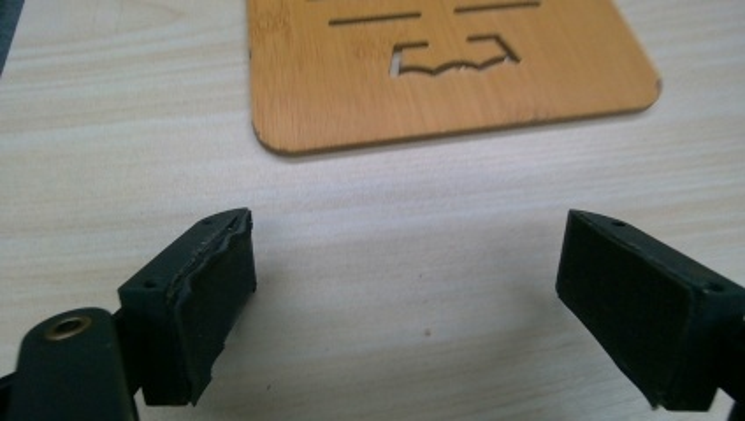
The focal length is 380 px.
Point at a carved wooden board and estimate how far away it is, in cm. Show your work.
Position in the image: (378, 71)
Endpoints: (252, 76), (656, 76)
Span in pixels = 656 − 252 = 404 px
True span ≈ 14.4 cm
Depth = focal length × true span ÷ span in pixels = 380 × 14.4 ÷ 404 = 13.5 cm
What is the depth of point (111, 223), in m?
0.11
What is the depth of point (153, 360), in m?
0.06
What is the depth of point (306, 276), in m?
0.11
